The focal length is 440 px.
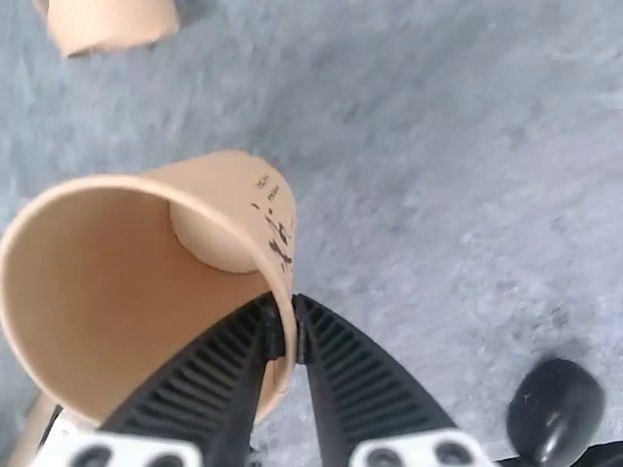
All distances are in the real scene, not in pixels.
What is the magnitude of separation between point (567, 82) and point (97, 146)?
0.27 m

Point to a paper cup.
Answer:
(137,282)

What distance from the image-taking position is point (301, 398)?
0.900ft

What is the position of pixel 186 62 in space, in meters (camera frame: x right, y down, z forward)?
(-0.071, -0.091, 0.235)

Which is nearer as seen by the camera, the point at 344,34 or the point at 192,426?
the point at 192,426

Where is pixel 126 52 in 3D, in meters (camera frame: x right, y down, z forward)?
(-0.102, -0.096, 0.231)

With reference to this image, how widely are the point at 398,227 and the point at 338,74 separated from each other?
94mm

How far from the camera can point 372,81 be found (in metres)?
0.25

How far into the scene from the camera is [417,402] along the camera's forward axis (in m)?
0.09

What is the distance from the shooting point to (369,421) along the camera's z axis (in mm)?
85

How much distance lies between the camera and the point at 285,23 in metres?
0.24

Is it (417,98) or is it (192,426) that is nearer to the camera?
(192,426)

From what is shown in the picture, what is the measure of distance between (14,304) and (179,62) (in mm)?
159

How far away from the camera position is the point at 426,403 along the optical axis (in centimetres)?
8.9

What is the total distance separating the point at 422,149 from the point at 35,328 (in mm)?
207

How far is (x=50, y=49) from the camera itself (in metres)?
0.23

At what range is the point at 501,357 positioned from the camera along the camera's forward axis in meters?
0.29
